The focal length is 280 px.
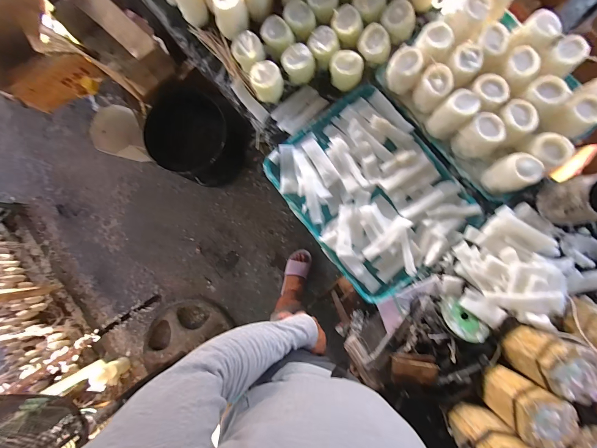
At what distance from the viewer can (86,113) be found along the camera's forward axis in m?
1.391

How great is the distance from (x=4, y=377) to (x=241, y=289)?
100.5cm

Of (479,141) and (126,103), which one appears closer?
(479,141)

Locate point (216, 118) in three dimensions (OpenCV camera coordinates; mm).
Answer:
(-313, -404, 1067)

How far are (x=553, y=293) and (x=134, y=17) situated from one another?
5.041 ft

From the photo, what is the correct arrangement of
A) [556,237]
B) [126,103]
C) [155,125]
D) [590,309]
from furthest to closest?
[126,103]
[155,125]
[556,237]
[590,309]

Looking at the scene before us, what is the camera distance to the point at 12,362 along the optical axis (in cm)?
116.1

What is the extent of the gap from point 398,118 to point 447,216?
10.26 inches

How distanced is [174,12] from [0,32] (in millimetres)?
903

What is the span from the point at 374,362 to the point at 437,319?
0.157m

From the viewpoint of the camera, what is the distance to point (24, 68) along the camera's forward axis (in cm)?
110.1

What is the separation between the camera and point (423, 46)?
598 mm

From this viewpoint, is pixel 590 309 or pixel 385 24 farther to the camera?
pixel 385 24

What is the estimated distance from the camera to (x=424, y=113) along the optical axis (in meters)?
0.637

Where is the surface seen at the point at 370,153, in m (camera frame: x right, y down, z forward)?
(0.169, -0.166, 0.656)

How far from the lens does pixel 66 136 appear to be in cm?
139.0

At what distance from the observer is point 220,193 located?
1.345m

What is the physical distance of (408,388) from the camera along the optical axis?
0.575 m

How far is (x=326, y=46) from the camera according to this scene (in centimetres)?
64.2

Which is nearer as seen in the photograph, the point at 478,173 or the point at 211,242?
the point at 478,173

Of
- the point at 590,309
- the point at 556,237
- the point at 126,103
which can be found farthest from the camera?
the point at 126,103

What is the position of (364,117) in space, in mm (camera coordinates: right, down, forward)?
(159, -255, 668)

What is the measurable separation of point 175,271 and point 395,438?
48.61 inches
